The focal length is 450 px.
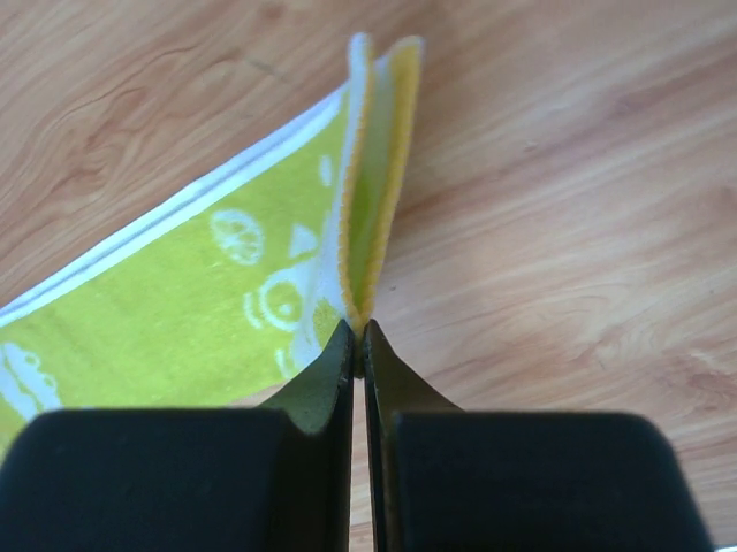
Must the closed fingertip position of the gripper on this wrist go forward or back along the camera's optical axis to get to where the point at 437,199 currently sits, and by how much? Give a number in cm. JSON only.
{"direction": "forward", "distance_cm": 6.6}

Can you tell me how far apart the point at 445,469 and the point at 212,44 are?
0.759ft

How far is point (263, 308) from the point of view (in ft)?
0.859

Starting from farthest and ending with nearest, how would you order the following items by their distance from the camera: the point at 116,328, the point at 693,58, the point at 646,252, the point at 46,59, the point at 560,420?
the point at 116,328, the point at 46,59, the point at 646,252, the point at 693,58, the point at 560,420

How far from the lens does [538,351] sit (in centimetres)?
23.4

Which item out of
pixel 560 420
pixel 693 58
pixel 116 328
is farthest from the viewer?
pixel 116 328

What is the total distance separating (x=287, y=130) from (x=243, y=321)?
0.116 metres

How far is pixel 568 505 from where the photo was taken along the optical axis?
0.030 meters

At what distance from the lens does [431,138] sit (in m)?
0.205

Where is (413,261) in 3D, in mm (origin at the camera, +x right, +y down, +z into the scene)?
(26, -6, 230)

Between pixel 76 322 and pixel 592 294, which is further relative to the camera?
pixel 76 322

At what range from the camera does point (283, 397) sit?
0.283ft

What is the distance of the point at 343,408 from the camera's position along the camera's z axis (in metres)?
0.085

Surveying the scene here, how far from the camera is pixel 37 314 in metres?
0.304

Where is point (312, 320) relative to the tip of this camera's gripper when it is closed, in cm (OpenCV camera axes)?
(-2.7, 0.6, 10.2)

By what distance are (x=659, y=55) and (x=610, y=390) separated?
159 millimetres

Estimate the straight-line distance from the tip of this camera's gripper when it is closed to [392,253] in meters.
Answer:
0.089

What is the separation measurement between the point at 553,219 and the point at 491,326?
63 millimetres

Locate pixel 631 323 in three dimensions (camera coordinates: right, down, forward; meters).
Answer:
(0.131, 0.024, 0.217)

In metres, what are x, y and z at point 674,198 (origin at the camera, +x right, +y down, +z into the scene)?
(0.135, -0.033, 0.191)

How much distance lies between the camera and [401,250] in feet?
0.753

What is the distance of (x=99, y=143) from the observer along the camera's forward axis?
0.246 metres

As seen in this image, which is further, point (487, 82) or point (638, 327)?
point (638, 327)

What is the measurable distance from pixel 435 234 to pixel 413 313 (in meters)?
0.047

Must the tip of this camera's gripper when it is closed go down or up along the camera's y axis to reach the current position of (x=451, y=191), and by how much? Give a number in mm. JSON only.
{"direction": "up", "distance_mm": 60}

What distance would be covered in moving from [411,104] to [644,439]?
0.181m

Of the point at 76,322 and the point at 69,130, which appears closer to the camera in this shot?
the point at 69,130
